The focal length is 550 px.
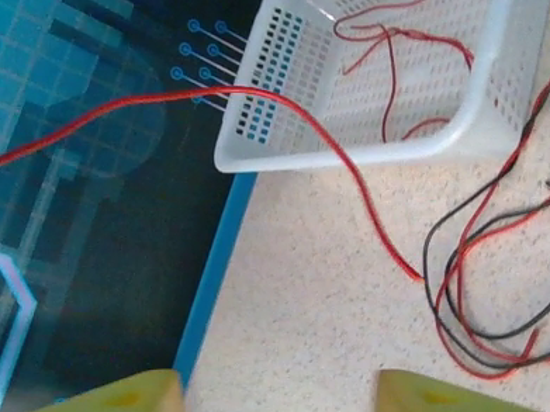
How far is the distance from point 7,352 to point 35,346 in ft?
0.106

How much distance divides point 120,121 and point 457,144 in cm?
49.6

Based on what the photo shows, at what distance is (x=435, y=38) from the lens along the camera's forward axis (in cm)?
52.4

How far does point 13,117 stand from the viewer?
2.145ft

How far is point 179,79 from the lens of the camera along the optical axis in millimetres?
758

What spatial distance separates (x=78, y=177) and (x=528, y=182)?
52.6cm

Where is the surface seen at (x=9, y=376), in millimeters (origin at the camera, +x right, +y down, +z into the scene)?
(-325, 208, 670)

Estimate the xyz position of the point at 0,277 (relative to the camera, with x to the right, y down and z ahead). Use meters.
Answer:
(-0.330, 0.086, 0.658)

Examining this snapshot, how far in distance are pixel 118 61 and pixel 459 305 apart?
1.730 ft

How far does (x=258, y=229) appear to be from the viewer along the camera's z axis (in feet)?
2.280

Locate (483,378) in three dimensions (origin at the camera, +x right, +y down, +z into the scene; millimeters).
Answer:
(145, 120, 385)

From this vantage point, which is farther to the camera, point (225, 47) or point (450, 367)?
point (225, 47)

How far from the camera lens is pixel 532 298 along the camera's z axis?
1.227ft

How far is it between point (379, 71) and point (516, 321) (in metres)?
0.307

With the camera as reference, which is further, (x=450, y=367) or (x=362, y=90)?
(x=362, y=90)

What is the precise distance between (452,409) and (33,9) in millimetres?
715

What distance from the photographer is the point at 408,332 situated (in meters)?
0.450

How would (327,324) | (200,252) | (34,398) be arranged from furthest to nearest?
(200,252) → (34,398) → (327,324)

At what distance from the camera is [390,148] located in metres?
0.376

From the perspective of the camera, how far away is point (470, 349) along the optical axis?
0.400 metres

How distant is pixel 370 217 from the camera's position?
0.529 m

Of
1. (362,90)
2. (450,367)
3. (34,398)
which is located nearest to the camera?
(450,367)

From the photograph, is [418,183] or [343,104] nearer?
[418,183]
